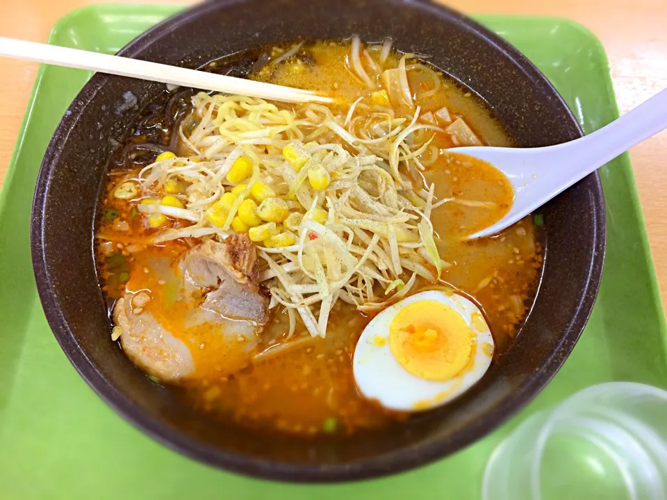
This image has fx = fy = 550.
How wide should I open the fingers to get around the sliced pork chashu at pixel 216,310? A rough figure will do. 46 millimetres
Now find how far the sliced pork chashu at pixel 216,310 is from the halved boiled egg at pixel 422,352. A rough figure will do. 82 millimetres
the halved boiled egg, width
A rough figure will do. 40 millimetres
